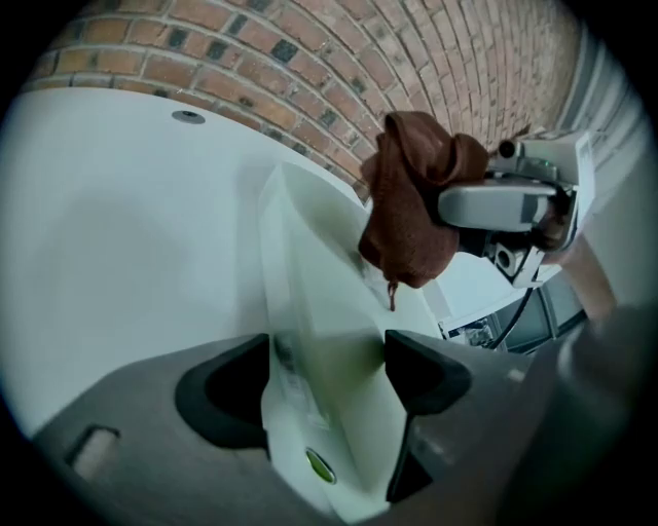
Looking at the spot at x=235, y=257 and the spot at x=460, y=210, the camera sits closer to the spot at x=460, y=210.
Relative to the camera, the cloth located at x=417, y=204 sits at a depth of 3.2 inches.
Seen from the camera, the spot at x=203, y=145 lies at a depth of 5.7 inches.
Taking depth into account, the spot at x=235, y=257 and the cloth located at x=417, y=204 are 5.5 inches apart.
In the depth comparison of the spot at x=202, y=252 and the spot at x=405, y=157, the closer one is the spot at x=405, y=157.
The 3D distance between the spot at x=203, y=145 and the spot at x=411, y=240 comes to 10.6 inches.
